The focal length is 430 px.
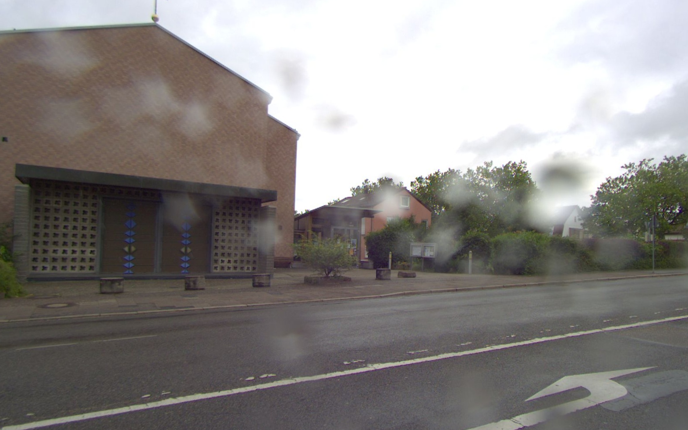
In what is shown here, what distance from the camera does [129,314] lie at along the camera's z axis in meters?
9.26

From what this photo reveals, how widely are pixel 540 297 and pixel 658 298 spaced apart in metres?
3.05

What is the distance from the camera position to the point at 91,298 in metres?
11.0

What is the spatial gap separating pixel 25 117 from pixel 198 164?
7.42 metres

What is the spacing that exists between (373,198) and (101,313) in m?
44.2

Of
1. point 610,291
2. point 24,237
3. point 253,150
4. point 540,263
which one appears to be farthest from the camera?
point 253,150

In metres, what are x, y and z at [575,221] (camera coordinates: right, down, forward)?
(38.34, 1.06, 70.20)

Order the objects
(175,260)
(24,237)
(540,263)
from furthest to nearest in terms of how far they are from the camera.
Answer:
1. (540,263)
2. (175,260)
3. (24,237)

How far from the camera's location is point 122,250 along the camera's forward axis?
18193 millimetres

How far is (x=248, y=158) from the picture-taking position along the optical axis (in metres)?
24.8

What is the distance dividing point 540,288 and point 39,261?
18.2 meters

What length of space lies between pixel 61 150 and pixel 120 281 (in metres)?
8.63

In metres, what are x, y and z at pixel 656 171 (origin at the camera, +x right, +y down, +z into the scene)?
(36.05, -4.88, 48.82)

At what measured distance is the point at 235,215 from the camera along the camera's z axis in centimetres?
2054

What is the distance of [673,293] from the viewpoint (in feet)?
38.4

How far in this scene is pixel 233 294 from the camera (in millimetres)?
12096

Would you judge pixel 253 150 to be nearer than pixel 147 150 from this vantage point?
No

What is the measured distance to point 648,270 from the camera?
2233 centimetres

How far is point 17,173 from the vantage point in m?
15.6

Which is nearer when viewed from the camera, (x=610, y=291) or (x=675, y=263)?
(x=610, y=291)

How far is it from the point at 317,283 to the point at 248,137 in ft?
42.2

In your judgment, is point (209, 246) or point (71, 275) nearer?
point (71, 275)

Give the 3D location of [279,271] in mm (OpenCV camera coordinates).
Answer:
(-3129, 2678, 21094)
